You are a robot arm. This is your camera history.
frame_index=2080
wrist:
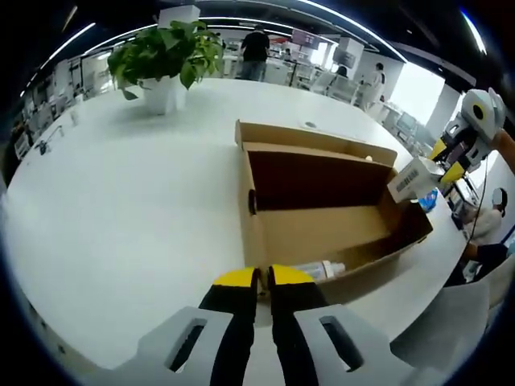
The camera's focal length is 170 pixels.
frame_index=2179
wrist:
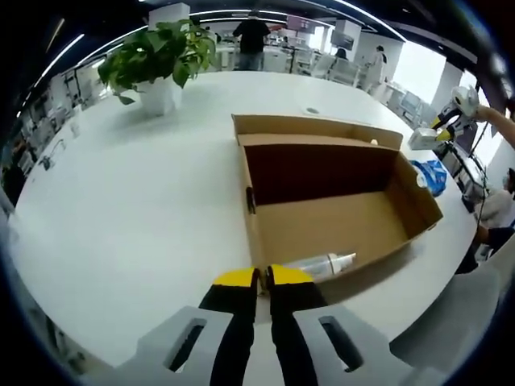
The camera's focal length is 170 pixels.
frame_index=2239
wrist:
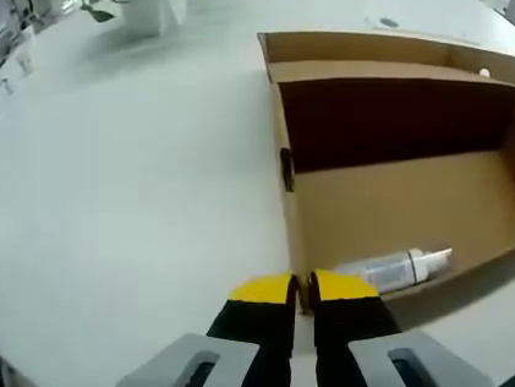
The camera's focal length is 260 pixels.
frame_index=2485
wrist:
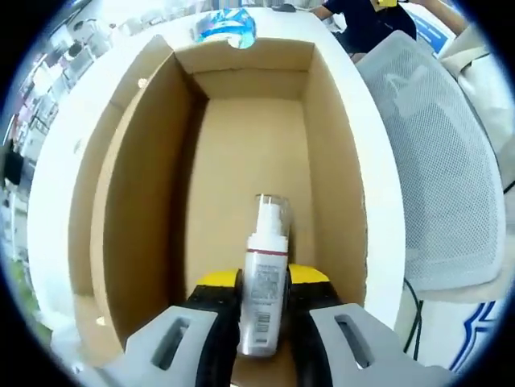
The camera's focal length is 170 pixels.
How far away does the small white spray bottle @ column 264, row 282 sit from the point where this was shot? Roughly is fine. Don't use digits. Ninety-four millimetres.
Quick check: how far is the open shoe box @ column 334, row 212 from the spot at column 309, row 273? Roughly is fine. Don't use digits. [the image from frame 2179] One hundred twenty millimetres.
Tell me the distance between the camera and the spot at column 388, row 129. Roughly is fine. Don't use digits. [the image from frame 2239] Two hundred sixteen millimetres.
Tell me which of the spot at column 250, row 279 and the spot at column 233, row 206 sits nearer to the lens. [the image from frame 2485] The spot at column 250, row 279.
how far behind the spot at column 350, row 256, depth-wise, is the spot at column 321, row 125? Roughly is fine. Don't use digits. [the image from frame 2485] Fifty-three millimetres.
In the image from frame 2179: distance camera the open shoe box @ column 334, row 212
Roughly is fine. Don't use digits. Two hundred forty-six millimetres.
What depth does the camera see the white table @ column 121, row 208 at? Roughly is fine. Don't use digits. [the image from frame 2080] Two hundred millimetres.
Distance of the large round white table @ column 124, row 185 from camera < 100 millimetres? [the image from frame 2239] No.
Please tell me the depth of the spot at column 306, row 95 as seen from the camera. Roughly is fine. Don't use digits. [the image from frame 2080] Eight hundred twenty-seven millimetres.
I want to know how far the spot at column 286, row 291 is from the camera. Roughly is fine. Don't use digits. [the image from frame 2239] Ninety-nine millimetres.
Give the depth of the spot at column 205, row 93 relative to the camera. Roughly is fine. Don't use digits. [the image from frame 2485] One hundred ninety millimetres.
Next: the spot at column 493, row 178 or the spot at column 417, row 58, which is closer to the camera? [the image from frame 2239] The spot at column 493, row 178.
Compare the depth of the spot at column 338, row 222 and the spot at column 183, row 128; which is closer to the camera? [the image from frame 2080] The spot at column 338, row 222.
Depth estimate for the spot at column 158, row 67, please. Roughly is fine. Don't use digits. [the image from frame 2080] Two hundred seventy-five millimetres.
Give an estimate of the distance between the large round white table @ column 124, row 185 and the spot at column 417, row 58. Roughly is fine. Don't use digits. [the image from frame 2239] Four hundred twenty-four millimetres.
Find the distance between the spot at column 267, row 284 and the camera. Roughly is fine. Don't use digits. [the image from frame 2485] Ninety-three millimetres.
